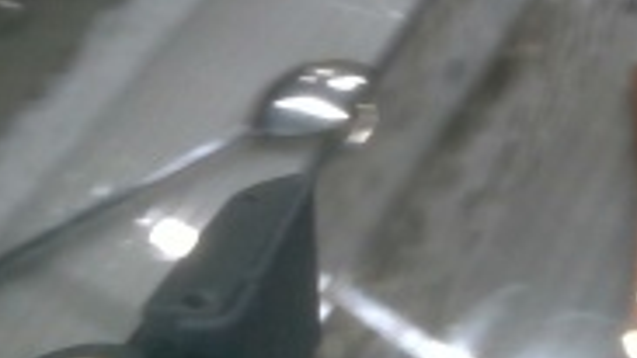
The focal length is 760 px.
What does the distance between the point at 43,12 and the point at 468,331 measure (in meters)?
0.218

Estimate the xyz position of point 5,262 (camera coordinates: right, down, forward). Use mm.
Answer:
(-116, 32, 310)

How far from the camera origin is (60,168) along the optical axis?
329mm

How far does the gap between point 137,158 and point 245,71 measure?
0.187 feet

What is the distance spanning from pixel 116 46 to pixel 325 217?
6.91 inches

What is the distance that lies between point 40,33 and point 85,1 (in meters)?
0.024

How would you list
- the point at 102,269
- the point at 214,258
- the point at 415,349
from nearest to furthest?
the point at 214,258, the point at 415,349, the point at 102,269

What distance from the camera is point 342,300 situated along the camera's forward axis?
0.181 meters

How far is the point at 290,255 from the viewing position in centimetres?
8.7

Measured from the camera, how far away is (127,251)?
298 millimetres

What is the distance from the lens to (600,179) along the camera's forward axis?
0.260m

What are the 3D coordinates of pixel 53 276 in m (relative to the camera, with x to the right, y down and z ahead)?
(-0.096, 0.036, 0.301)

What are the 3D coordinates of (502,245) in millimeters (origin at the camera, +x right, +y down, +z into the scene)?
(64, 23, 254)

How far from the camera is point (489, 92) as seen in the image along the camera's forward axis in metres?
0.207

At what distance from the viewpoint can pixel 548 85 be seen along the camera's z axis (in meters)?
0.246

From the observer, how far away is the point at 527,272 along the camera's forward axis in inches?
9.74

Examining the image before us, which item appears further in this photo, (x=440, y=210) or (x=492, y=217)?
(x=492, y=217)

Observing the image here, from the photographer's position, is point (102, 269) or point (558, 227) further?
point (102, 269)

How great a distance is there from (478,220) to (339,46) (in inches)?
4.78

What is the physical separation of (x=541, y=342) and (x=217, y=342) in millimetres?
187

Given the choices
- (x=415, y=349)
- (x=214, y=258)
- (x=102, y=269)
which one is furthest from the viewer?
(x=102, y=269)

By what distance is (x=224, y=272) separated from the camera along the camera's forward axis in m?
0.077
